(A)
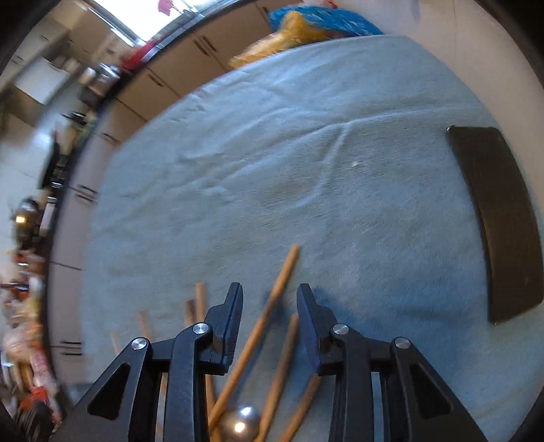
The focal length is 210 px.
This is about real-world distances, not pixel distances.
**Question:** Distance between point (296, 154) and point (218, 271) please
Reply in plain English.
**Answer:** I'd say 5 inches.

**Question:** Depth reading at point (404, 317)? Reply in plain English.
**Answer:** I'd estimate 4 inches.

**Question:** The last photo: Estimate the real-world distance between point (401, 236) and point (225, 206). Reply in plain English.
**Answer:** approx 6 inches

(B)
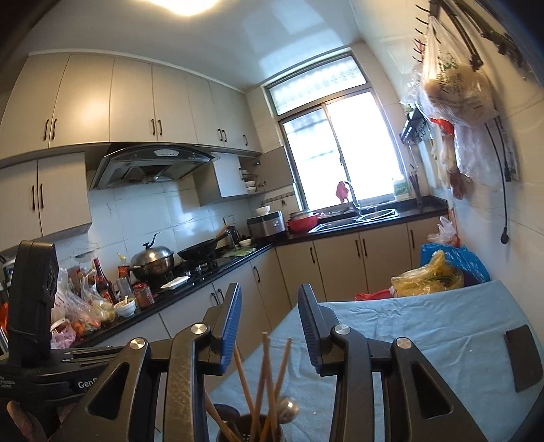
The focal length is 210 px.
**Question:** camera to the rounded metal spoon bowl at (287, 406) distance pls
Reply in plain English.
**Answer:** It's 7 inches away.

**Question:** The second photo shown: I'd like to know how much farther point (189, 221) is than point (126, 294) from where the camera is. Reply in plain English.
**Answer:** Around 33 inches deeper.

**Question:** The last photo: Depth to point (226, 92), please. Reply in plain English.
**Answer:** It's 73 inches away.

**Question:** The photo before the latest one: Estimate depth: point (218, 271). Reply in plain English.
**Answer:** Point (218, 271) sits about 7 inches away.

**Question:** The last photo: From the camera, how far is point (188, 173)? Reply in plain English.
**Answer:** Point (188, 173) sits about 64 inches away.

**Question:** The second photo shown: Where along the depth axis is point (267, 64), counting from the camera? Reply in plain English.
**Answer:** Maybe 67 inches.

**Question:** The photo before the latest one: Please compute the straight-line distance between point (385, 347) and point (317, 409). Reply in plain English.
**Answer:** That's roughly 4 inches.

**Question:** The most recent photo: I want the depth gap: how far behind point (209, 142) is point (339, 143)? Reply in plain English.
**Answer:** 13 inches farther.

